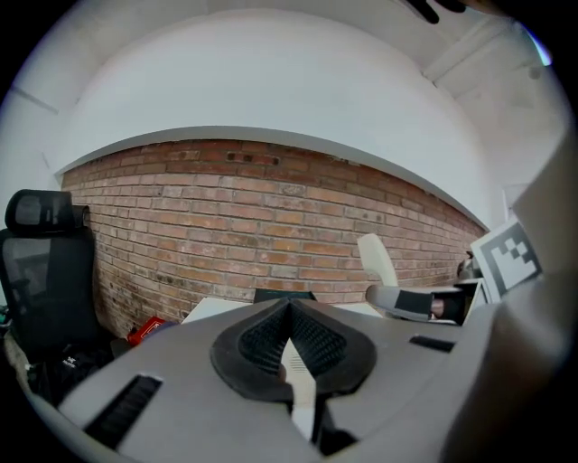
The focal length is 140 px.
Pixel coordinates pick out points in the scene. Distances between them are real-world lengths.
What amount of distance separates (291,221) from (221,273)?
376 mm

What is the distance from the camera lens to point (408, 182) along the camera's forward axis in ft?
2.10

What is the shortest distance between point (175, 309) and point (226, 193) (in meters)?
0.64

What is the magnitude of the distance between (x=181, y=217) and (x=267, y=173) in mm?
427

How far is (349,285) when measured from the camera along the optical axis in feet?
2.01

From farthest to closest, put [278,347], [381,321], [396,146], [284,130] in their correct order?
[396,146] → [284,130] → [278,347] → [381,321]

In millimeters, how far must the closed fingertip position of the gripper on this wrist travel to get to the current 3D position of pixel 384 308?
103

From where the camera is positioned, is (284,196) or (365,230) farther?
(365,230)

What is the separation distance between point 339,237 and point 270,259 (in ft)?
1.05

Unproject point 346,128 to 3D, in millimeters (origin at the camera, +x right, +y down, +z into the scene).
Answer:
(220, -398, 432)

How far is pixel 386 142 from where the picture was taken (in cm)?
45.6

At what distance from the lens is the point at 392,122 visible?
45.8cm

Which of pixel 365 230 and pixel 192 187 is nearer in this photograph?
pixel 192 187

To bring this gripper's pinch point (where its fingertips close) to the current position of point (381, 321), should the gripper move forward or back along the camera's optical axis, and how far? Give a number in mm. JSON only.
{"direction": "back", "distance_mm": 48}

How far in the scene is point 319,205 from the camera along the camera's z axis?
57.8 cm

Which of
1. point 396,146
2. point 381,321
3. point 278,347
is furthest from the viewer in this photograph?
point 396,146

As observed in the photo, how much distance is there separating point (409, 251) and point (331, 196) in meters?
0.60

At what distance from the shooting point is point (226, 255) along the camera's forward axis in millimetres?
540

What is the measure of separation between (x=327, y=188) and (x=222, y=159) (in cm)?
48.0

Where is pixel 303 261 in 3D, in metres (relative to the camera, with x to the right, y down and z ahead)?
(0.062, 0.131, 0.580)

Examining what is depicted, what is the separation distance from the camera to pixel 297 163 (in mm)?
559

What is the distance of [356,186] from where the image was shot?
23.47 inches

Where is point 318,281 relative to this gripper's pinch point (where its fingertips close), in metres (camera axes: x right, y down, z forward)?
(0.123, 0.174, 0.483)

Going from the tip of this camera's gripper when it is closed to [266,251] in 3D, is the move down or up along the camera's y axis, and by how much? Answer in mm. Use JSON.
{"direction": "down", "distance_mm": 31}

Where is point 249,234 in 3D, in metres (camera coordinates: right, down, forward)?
(-0.164, 0.012, 0.550)

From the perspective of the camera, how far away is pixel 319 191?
0.58m
